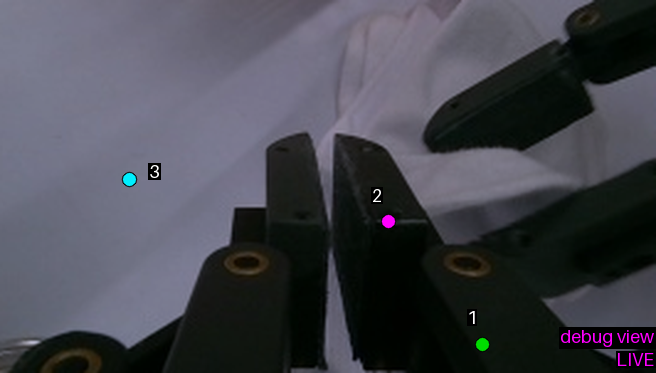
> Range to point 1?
roughly 5.2 cm
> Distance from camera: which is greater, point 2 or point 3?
point 3
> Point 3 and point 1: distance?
roughly 13.1 cm
